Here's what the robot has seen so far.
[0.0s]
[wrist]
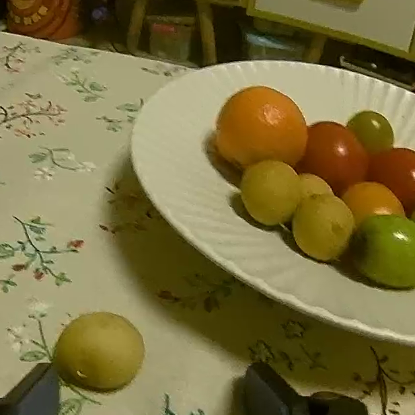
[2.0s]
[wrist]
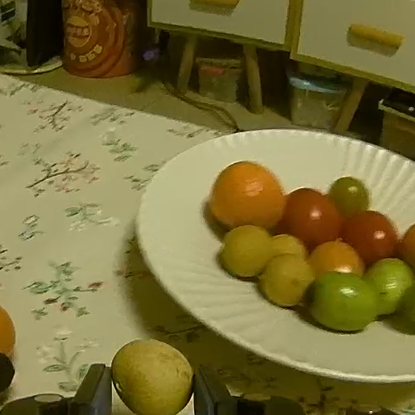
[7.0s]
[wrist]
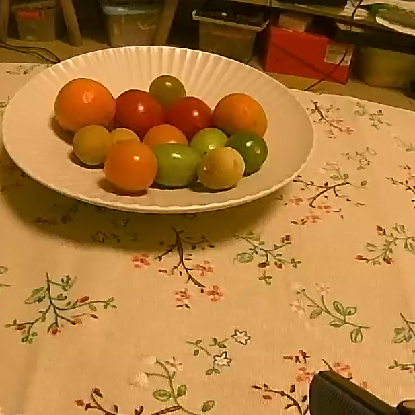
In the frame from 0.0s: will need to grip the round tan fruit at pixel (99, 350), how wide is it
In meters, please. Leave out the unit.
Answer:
0.028
